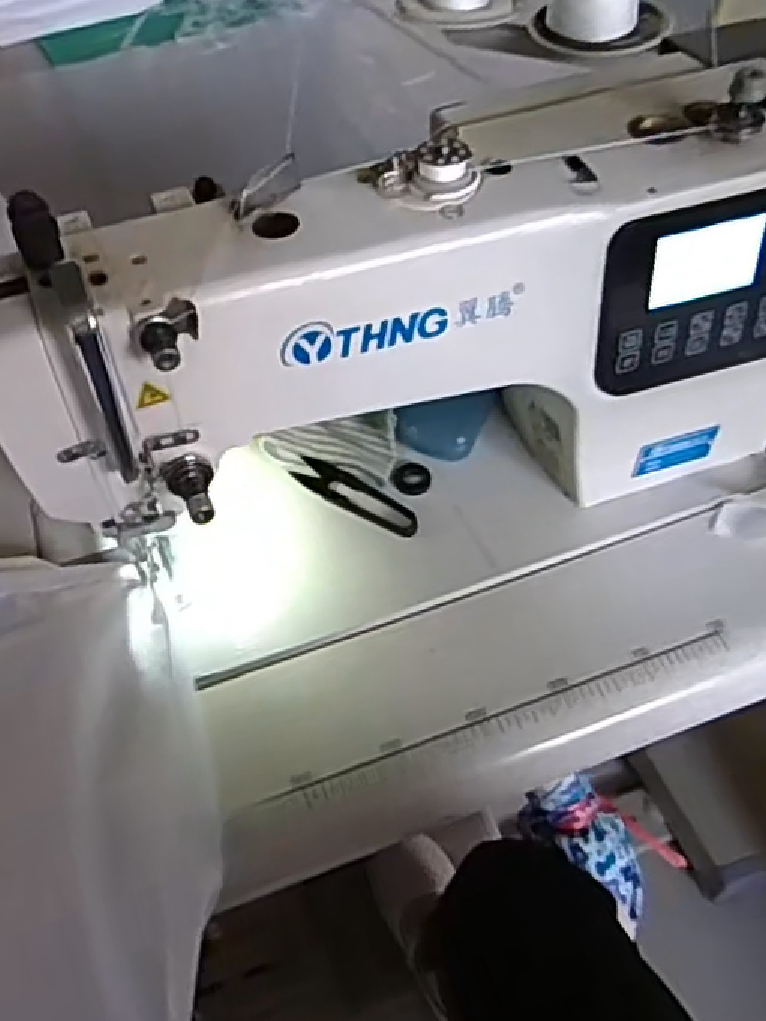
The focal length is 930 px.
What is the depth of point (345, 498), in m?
0.612
